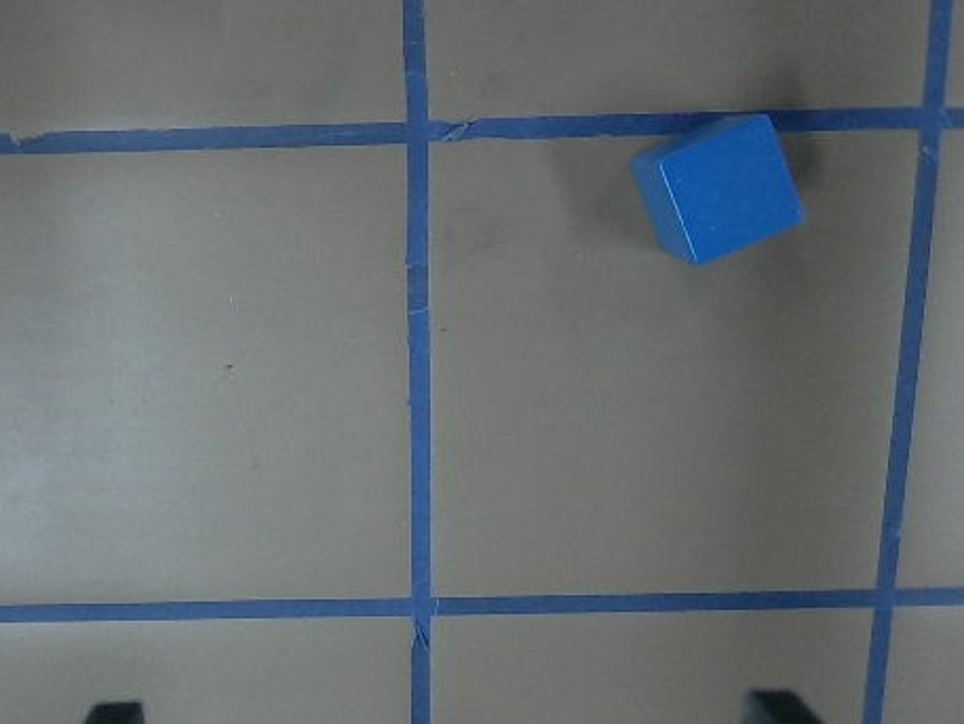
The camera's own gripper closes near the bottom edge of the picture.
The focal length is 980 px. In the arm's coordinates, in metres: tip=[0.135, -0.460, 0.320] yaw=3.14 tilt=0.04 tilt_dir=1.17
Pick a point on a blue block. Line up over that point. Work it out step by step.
Blue block: pixel (720, 191)
Where the gripper would land: (402, 383)
Offset right in the image ≈ 0.134 m
Offset up in the image ≈ 0.089 m
Image right, in the arm's axes = (cos(yaw), sin(yaw)) = (cos(3.14), sin(3.14)) = (-1.000, 0.002)
Image up, in the arm's axes = (-sin(yaw), cos(yaw)) = (-0.002, -1.000)
Move = offset right * image right + offset up * image up = 0.134 * (-1.000, 0.002) + 0.089 * (-0.002, -1.000) = (-0.134, -0.089) m
Target = tip + move = (0.135, -0.460) + (-0.134, -0.089) = (0.001, -0.549) m
Length of the move = sqrt((-0.134)^2 + (-0.089)^2) = 0.161 m
Lined up already (within 0.02 m)? 0.161 >= 0.02, so no
